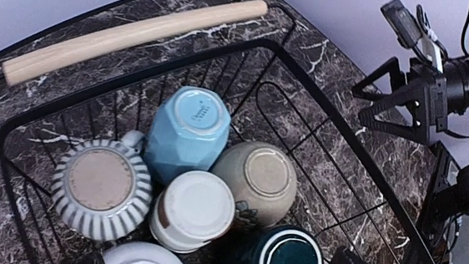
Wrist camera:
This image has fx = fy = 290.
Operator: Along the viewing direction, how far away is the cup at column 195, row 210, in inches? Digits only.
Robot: 9
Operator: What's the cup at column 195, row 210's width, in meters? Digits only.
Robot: 0.06
